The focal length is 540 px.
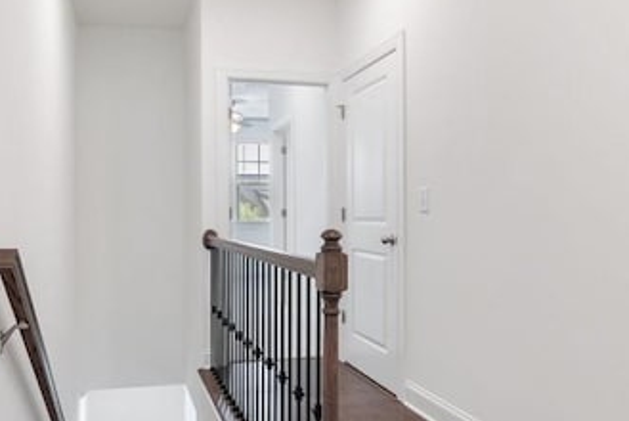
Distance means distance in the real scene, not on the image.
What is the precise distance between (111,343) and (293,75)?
2.76 meters

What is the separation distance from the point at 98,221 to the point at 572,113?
377cm

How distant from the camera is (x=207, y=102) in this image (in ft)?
12.0

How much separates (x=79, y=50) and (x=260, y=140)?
365 centimetres

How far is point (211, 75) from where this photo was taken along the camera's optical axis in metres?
3.66

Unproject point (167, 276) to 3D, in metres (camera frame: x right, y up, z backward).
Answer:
(-1.36, -0.60, -4.73)

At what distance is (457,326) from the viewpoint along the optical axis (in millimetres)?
2658

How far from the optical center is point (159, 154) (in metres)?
4.71

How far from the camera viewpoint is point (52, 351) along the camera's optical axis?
286cm

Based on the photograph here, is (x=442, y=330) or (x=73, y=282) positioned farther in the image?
(x=73, y=282)

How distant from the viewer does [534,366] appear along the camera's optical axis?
2206mm

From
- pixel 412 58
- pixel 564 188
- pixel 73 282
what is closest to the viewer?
pixel 564 188

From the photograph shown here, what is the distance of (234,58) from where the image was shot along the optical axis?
3709 millimetres

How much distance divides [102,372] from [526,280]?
3682mm

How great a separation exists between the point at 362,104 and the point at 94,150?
7.96 feet

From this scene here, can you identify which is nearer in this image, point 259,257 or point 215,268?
point 259,257

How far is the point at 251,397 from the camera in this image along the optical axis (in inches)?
106

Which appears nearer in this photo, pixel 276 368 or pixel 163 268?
pixel 276 368

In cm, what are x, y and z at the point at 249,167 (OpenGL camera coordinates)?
(-99, 63, -776)

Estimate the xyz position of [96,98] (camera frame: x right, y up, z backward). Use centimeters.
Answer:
(-194, 99, -450)

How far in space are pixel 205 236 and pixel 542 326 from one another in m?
2.15

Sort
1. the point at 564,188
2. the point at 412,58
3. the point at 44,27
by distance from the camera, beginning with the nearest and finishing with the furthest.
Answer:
the point at 564,188
the point at 44,27
the point at 412,58

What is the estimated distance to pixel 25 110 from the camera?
2.07 m
